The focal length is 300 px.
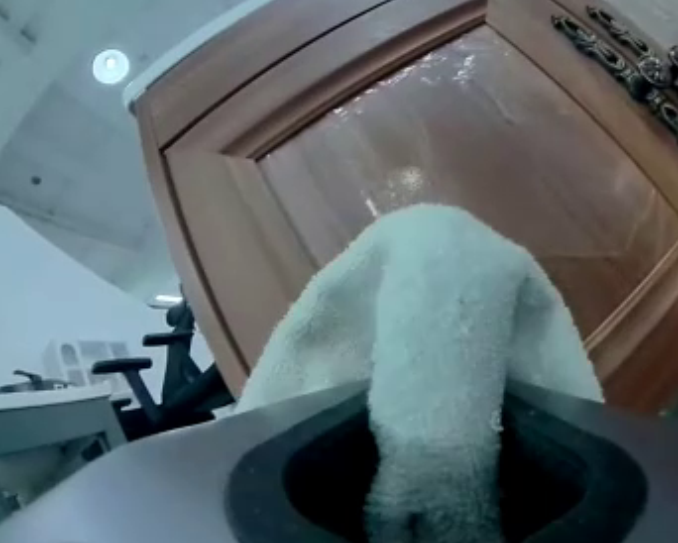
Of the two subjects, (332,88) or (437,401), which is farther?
(332,88)

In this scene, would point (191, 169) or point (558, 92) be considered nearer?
point (558, 92)

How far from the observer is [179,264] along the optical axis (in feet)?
0.55

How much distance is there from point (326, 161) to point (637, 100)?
0.608ft

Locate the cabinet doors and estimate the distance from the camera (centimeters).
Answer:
(389, 155), 14.9 centimeters

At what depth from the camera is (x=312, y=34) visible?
170mm

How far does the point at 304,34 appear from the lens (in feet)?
0.56

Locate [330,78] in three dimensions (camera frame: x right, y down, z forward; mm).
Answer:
(-11, -114, 162)

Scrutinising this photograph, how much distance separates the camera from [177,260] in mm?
167

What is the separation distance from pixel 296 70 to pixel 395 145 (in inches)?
3.37

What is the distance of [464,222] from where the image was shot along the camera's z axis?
0.307 ft

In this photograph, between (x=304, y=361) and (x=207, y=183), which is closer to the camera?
(x=304, y=361)

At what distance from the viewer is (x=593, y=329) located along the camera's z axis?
105mm

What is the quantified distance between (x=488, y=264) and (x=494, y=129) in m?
0.09

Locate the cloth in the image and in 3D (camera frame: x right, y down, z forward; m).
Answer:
(439,327), at (0.027, 0.016, 0.080)

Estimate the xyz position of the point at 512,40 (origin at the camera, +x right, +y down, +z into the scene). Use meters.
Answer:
(0.100, -0.146, 0.132)

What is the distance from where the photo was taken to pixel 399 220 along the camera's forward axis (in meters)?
0.10

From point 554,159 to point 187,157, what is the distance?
21.6 cm

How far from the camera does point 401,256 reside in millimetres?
98
